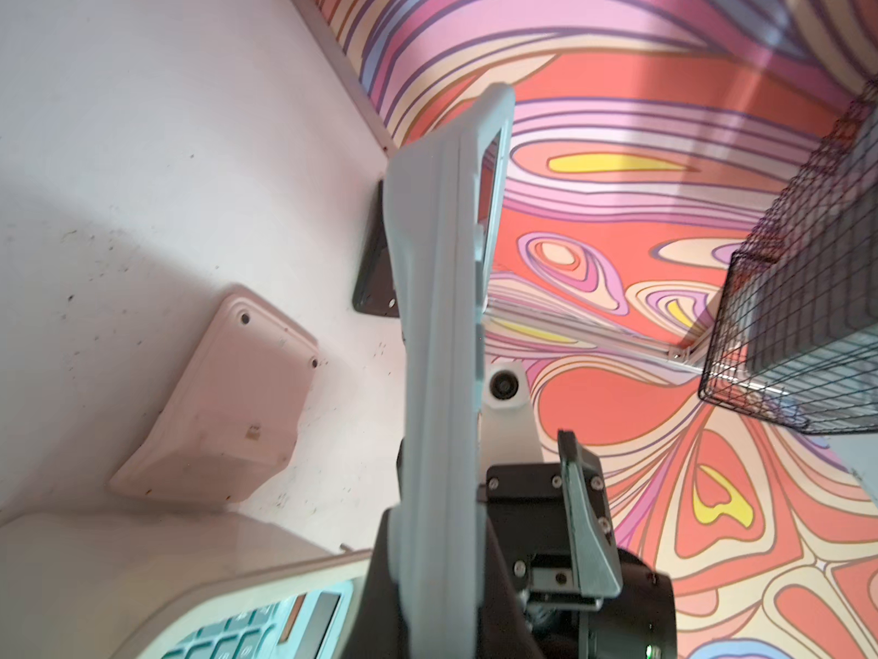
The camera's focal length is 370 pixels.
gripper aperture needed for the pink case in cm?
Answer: 11.0 cm
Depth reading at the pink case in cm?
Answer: 26.7 cm
